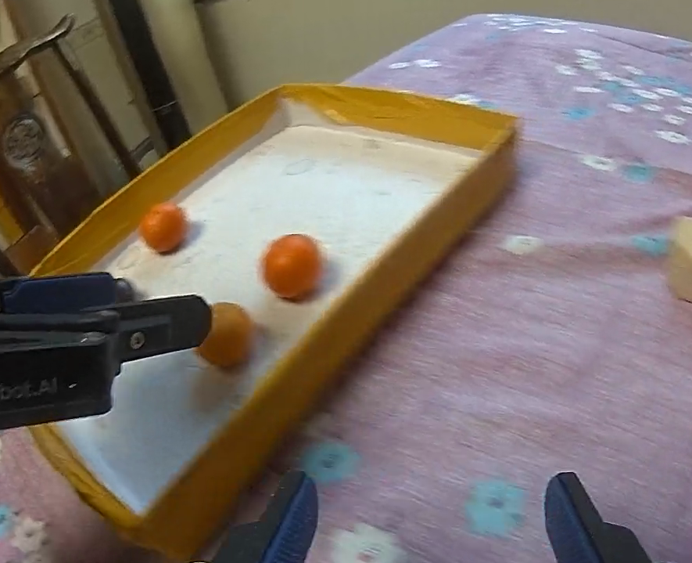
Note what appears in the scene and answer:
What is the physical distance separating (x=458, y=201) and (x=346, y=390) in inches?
4.46

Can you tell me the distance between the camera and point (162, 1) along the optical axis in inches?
59.26

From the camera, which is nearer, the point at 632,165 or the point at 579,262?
the point at 579,262

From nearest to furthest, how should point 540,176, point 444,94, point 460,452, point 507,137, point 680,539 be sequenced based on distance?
point 680,539 → point 460,452 → point 507,137 → point 540,176 → point 444,94

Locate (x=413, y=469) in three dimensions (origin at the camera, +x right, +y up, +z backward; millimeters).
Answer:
(25, -73, -176)

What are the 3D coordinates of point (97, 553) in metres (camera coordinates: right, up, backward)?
(-0.125, -0.120, -0.180)

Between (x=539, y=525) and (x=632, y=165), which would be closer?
(x=539, y=525)

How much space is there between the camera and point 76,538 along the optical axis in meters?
0.188

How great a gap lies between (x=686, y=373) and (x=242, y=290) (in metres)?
0.237

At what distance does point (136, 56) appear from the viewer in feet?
5.138

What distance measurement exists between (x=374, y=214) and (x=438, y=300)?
8.7 cm

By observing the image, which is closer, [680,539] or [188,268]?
[680,539]

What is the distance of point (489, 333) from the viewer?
21.6 cm

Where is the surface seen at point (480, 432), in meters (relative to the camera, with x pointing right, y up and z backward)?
(0.053, -0.060, -0.180)

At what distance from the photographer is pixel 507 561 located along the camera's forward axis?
139mm

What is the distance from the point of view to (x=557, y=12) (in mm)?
1086

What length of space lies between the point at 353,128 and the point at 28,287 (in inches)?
11.12

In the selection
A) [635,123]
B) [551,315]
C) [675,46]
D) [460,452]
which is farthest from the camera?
[675,46]

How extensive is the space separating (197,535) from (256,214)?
0.726 ft

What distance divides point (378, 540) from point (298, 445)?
0.056 meters

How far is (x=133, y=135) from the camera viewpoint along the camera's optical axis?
193.3 cm

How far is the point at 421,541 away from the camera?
0.502ft

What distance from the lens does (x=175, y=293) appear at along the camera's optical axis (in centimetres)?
29.4
